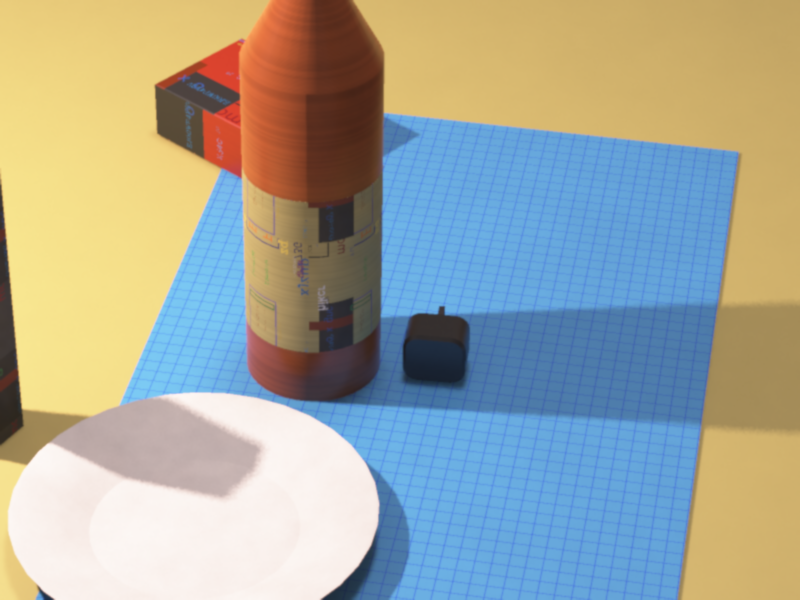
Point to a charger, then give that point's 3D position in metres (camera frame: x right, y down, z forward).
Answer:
(436, 347), at (0.024, 0.031, 1.657)

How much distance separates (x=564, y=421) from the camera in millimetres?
1645

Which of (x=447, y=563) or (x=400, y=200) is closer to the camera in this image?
(x=447, y=563)

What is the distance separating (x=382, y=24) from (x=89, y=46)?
9.18 inches

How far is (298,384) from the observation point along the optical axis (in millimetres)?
1650

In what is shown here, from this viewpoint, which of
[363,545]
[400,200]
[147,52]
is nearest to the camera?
[363,545]

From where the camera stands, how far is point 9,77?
1.98m

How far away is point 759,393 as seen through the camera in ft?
5.50

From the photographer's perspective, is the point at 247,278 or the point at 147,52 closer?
the point at 247,278

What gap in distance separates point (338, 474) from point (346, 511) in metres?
0.03

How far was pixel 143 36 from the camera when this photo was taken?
2.03 m

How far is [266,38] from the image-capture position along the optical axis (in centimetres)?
152.8

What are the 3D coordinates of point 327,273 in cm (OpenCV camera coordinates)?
(-4.5, -1.6, 159.9)

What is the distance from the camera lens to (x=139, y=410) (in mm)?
1619

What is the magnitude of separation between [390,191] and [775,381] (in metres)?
0.33

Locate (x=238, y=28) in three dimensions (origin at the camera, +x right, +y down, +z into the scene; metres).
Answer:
(-0.128, -0.216, 2.043)

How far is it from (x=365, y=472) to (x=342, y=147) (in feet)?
0.65

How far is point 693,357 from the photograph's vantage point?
1.70 m
